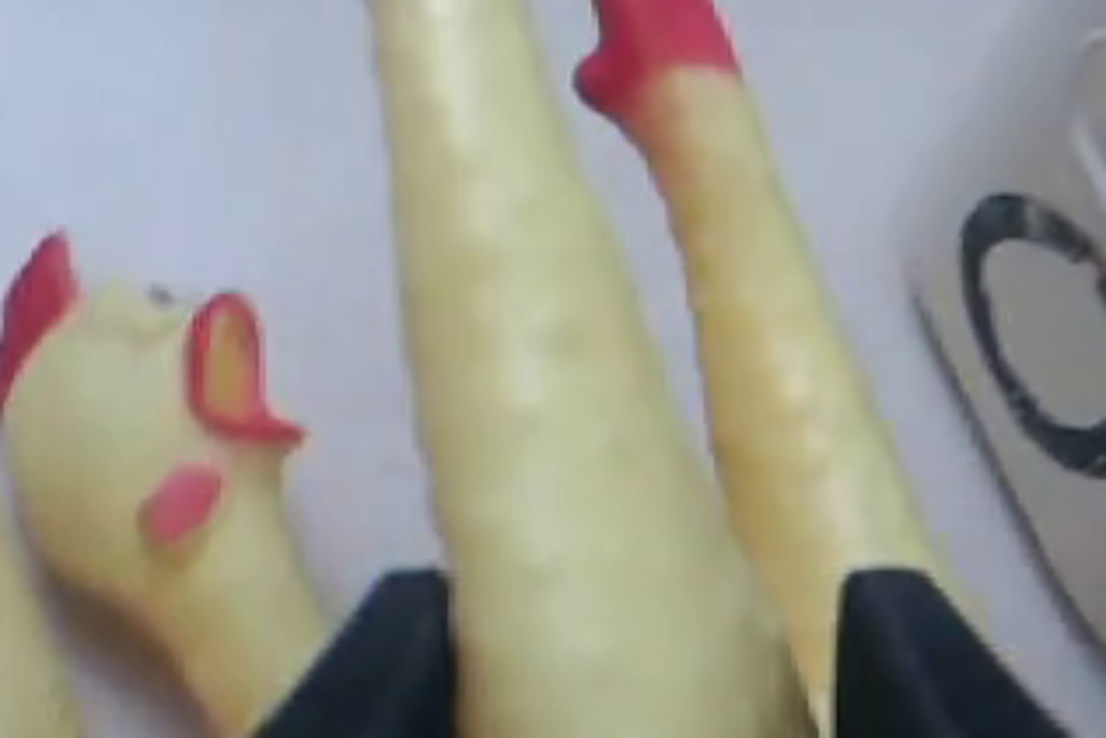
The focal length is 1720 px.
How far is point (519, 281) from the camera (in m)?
0.119
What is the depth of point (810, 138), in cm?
45.0
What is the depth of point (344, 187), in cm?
41.0
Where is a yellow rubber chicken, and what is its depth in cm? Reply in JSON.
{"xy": [141, 438], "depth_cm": 31.6}
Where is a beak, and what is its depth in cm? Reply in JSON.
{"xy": [225, 379], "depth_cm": 33.4}
